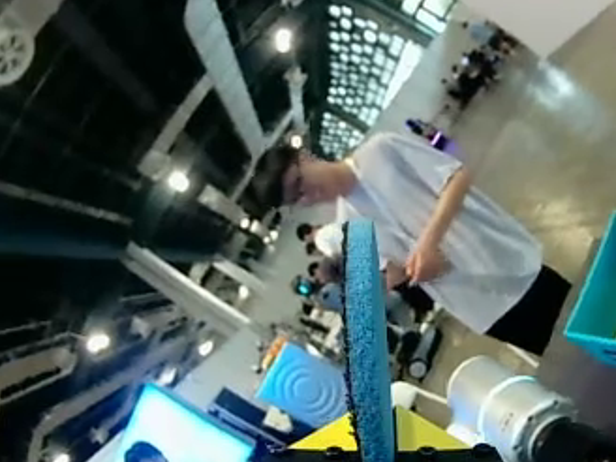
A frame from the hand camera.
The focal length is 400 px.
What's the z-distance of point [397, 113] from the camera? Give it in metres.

From the lens, point [397, 113] is about 7.035 metres away.

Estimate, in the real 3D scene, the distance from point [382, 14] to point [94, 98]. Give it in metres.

Measured point to point, point [382, 14] and point [94, 98] are 5.142 metres apart.

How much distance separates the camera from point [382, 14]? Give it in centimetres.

The distance from the camera to point [382, 14] is 647.6 centimetres.

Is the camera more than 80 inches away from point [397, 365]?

Yes

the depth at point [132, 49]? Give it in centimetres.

From the viewpoint of this photo, point [132, 49] is 407.0 centimetres away.

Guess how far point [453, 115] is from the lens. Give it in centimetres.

The z-distance from the camera to point [453, 115] is 682.8 centimetres.

